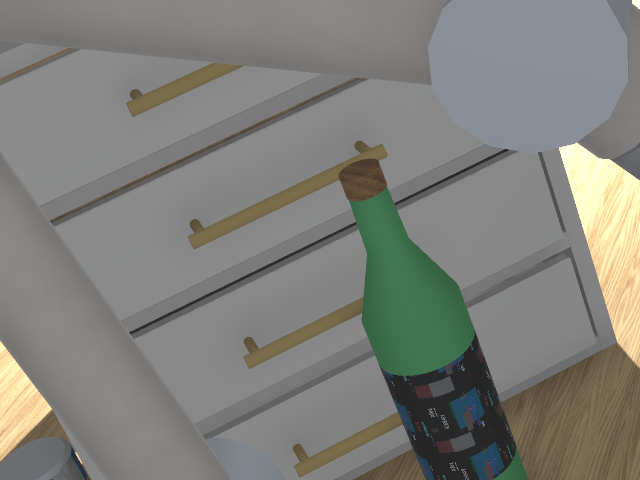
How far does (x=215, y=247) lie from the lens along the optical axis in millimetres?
930

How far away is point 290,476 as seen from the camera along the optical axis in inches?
40.07

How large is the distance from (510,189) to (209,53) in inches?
16.22

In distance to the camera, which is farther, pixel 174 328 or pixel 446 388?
pixel 174 328

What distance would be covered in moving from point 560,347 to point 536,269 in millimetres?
77

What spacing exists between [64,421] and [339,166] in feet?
0.88

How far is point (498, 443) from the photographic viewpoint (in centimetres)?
92.0

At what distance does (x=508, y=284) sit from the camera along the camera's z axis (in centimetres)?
102.7

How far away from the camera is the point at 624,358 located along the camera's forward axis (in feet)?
3.49

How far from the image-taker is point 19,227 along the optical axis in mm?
772

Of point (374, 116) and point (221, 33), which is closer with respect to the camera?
point (221, 33)

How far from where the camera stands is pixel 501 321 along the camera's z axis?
3.380 feet

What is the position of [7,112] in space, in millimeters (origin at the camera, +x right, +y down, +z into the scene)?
(-217, -89, 849)

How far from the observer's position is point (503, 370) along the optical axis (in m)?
1.05

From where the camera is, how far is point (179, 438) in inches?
33.09

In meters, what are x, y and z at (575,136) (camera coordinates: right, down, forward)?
(0.122, -0.049, 0.584)

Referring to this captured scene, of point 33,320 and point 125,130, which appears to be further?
point 125,130

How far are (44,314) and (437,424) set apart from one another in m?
0.30

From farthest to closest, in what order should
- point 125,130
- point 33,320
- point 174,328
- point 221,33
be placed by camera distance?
point 174,328
point 125,130
point 33,320
point 221,33

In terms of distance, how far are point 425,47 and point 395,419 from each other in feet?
1.51

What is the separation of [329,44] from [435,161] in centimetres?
36.1

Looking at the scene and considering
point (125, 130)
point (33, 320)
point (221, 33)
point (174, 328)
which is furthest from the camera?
point (174, 328)

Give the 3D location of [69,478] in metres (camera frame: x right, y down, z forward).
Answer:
(-0.213, 0.202, 1.037)
